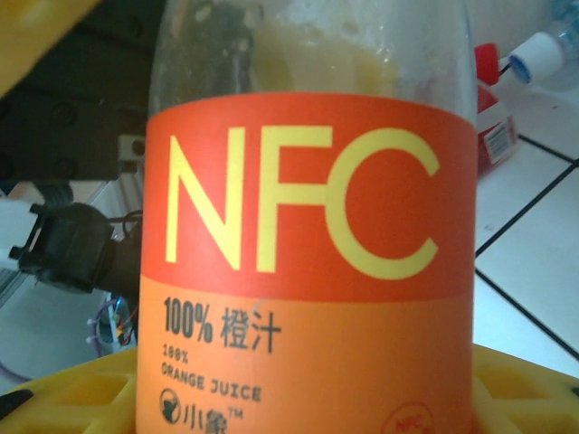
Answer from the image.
* **the spot at pixel column 132, row 406 distance from lens:** 6 cm.
* **the spot at pixel column 104, row 161 observed depth:** 11 cm.
* **the spot at pixel column 109, row 319 observed depth:** 48 cm.
* **the spot at pixel column 376, row 346 distance from viewpoint:** 5 cm.
* **lens-to-spot at pixel column 180, row 380 distance:** 5 cm.
